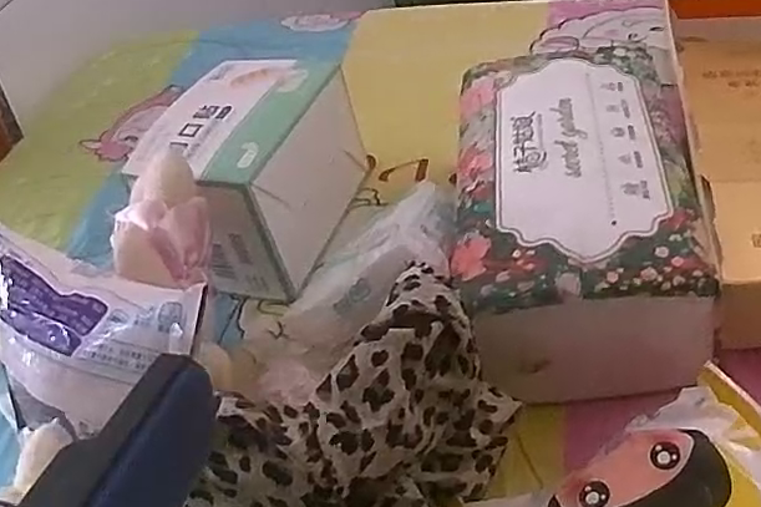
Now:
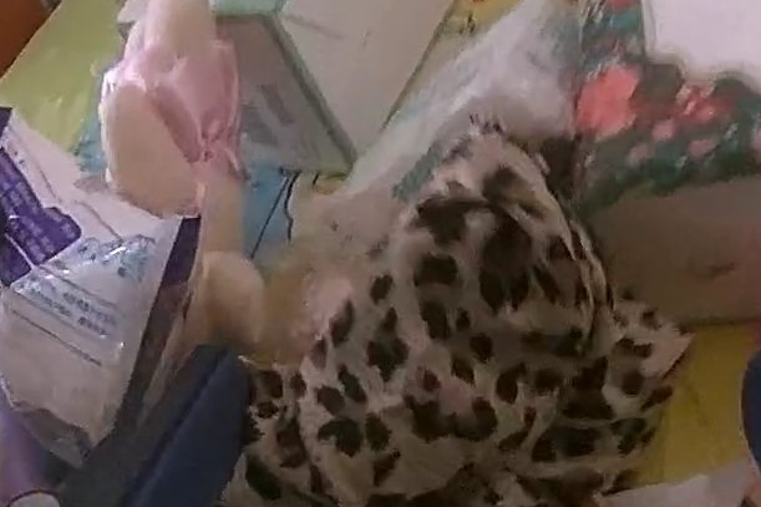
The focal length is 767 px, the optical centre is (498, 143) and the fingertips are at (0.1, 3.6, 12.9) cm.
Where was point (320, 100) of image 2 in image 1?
[274, 248]
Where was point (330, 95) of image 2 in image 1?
[280, 245]
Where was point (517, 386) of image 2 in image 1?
[430, 420]
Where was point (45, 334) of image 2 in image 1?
[105, 381]
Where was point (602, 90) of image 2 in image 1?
[467, 251]
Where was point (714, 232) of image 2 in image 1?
[533, 339]
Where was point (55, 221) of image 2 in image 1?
[82, 303]
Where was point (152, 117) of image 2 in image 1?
[150, 250]
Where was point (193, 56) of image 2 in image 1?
[178, 207]
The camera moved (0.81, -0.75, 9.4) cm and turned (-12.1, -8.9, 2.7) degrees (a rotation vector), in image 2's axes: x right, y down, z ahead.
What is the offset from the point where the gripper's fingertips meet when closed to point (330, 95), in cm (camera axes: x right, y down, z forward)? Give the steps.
Match in image 1: (280, 245)
Lens distortion: too large to triangulate
Estimated depth ≈ 21.5 cm
Right of the camera = (x - centre x) · depth / focal length = (330 - 498) · 21.5 / 767 = -4.7 cm
Down from the camera = (y - centre y) · depth / focal length = (95 - 143) · 21.5 / 767 = -1.3 cm
Offset = (right, down, depth) - fingertips = (-4.7, -1.3, 21.5) - (0.1, 3.6, 12.9) = (-4.8, -4.9, 8.6) cm
Between the fingers? no
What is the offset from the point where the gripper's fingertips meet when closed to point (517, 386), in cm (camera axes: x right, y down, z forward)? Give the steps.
Match in image 1: (430, 420)
Lens distortion: too large to triangulate
Estimated depth ≈ 11.3 cm
Right of the camera = (x - centre x) · depth / focal length = (517 - 498) · 11.3 / 767 = 0.3 cm
Down from the camera = (y - centre y) · depth / focal length = (386 - 143) · 11.3 / 767 = 3.6 cm
Offset = (right, down, depth) - fingertips = (0.3, 3.6, 11.3) - (0.1, 3.6, 12.9) = (0.2, 0.0, -1.6) cm
Between the fingers? yes
